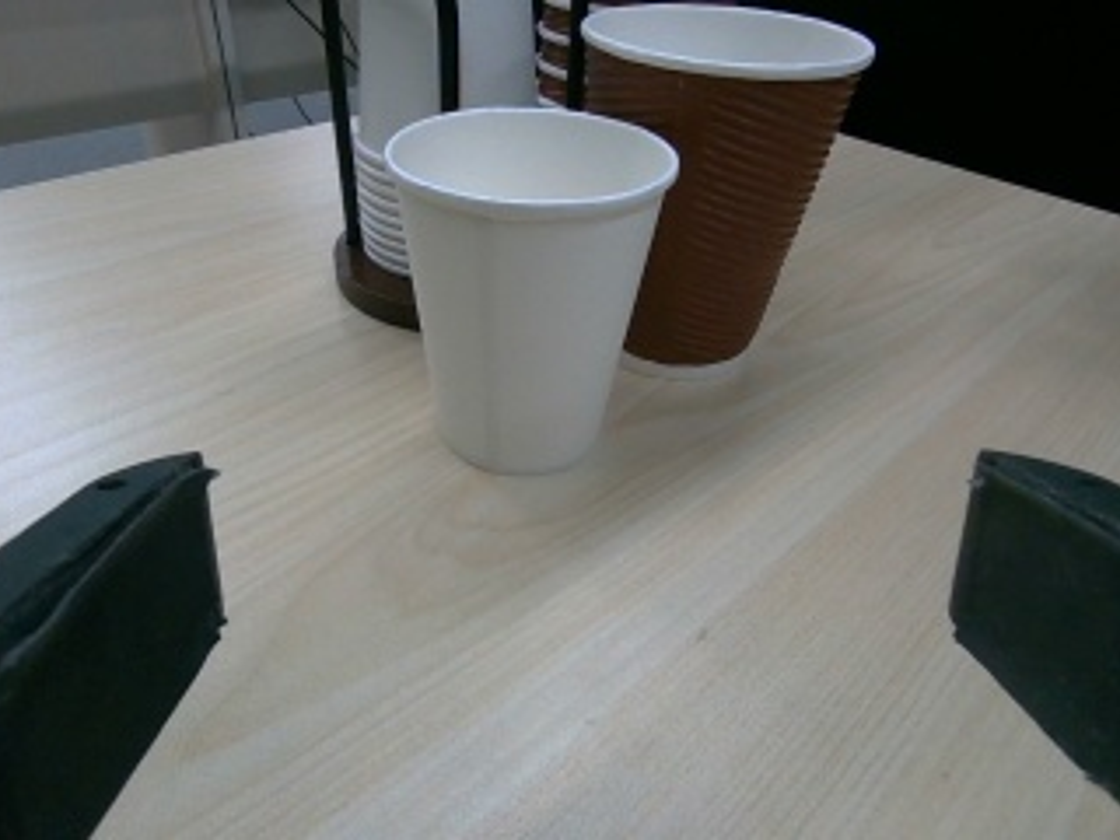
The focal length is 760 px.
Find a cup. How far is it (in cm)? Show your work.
Pixel: (533, 183)
Edges: (532, 110), (532, 470)
Apparent span = 470 - 110 = 360 px
Real span: about 11.0 cm
Depth = focal length * real span / apparent span = 760 * 11.0 / 360 = 23.2 cm
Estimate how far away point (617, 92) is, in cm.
23.4
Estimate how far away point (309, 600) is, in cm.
19.1
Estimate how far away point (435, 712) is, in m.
0.169
